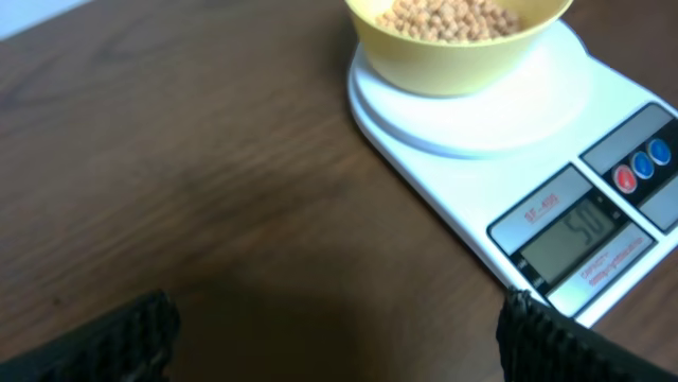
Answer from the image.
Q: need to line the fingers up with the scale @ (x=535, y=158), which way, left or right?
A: right
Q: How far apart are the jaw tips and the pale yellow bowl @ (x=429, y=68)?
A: 12.9 centimetres
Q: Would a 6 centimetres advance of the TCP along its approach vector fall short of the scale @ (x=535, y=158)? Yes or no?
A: yes
